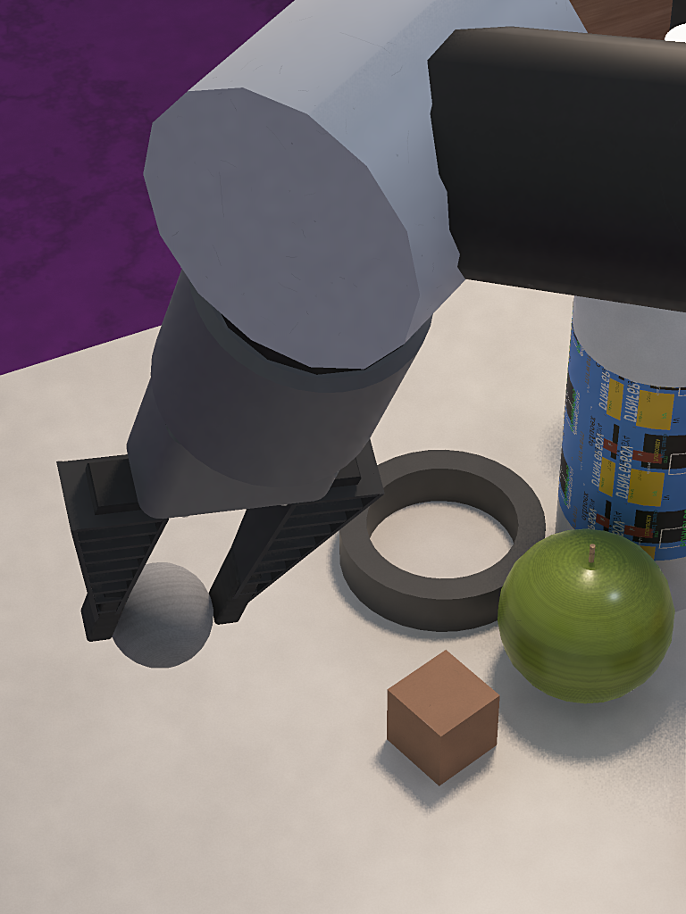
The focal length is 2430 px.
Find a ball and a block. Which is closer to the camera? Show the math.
Ball: pixel (164, 617), depth: about 89.5 cm
Block: pixel (442, 717), depth: about 111.3 cm
Depths: 89.5 < 111.3
Closer to the camera: ball
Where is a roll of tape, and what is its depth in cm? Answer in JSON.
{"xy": [431, 594], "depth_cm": 118.3}
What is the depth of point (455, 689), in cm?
112.4
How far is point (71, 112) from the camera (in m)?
2.656
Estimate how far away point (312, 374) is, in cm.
68.1
